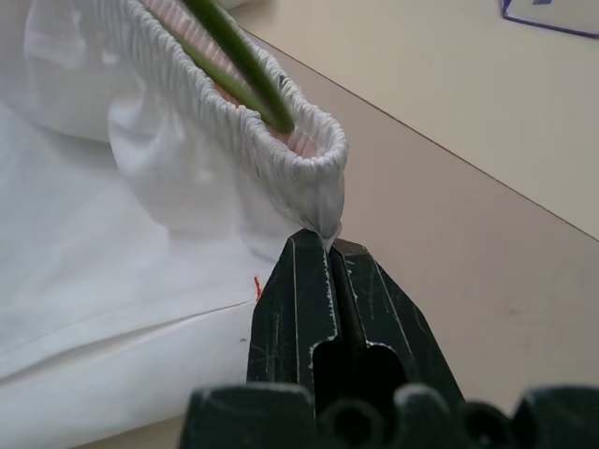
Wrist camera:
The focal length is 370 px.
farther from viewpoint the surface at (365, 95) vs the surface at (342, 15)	surface at (342, 15)
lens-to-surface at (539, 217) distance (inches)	8.4
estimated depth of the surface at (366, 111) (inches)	9.9
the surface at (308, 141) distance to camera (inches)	3.4
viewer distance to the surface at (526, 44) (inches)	12.4
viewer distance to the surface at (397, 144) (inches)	9.3
